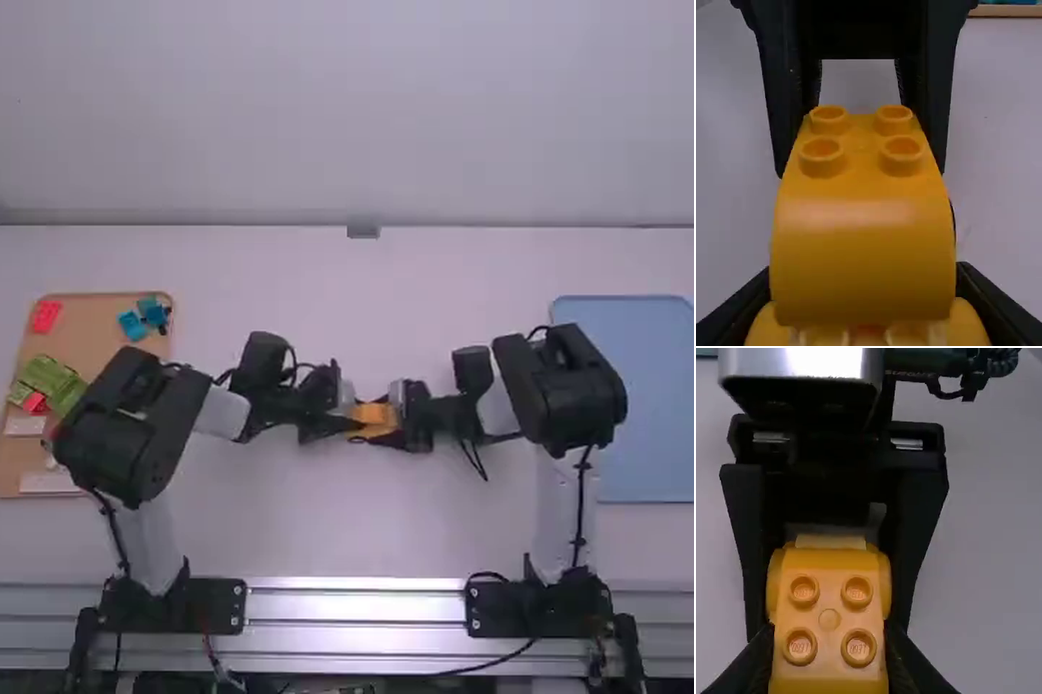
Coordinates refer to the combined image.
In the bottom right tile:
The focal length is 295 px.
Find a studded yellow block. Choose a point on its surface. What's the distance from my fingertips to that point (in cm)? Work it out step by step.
Where the fingertips would meet: at (830, 638), depth ≈ 9.5 cm
Studded yellow block: at (830, 604), depth ≈ 9.1 cm
Forward = object depth − fingertip depth = 9.1 − 9.5 = -0.4 cm
Right of the fingertips ≈ 0.0 cm
Down from the fingertips ≈ -1.2 cm
Straight-line distance = √(forward² + right² + down²) = √((-0.4)² + 0.0² + (-1.2)²) = 1.3 cm
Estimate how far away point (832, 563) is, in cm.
9.8
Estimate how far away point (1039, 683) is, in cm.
13.3
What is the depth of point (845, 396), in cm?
8.5
